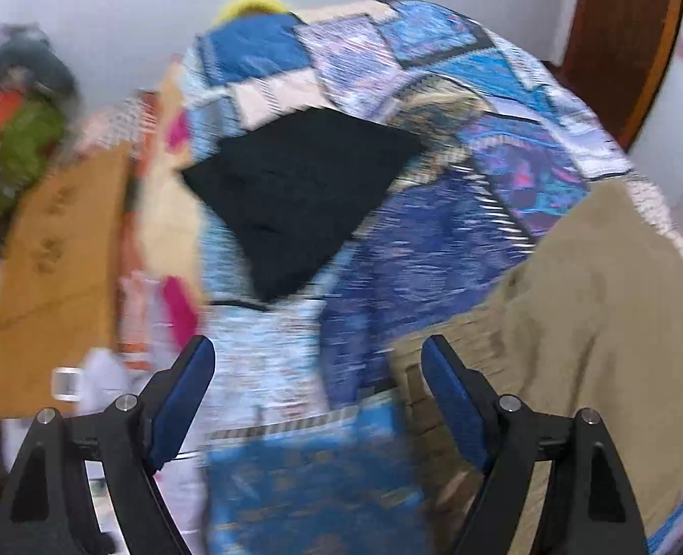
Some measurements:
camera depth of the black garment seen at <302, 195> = 35.6 cm
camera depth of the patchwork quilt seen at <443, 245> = 24.2 cm
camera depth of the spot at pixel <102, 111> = 58.9 cm
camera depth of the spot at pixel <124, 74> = 89.3 cm
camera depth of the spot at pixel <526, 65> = 44.2 cm
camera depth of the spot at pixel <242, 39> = 45.7 cm
